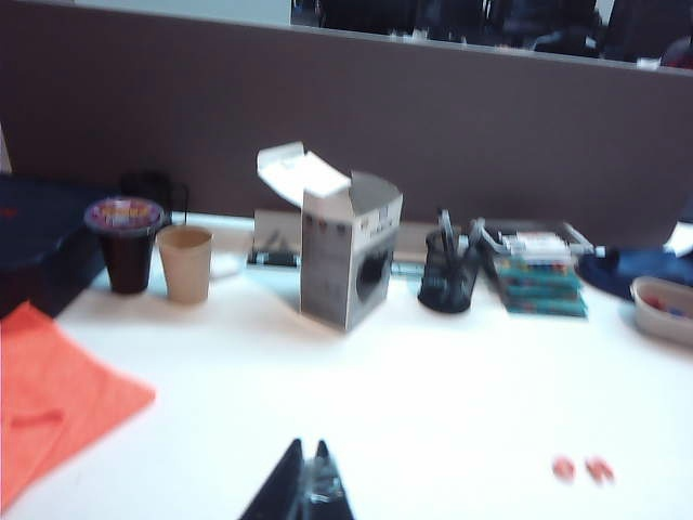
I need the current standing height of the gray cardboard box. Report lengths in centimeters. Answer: 20
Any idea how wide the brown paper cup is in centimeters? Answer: 6
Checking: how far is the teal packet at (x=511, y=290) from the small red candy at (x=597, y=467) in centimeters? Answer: 31
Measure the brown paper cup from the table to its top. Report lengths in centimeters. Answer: 9
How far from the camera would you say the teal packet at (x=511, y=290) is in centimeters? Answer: 77
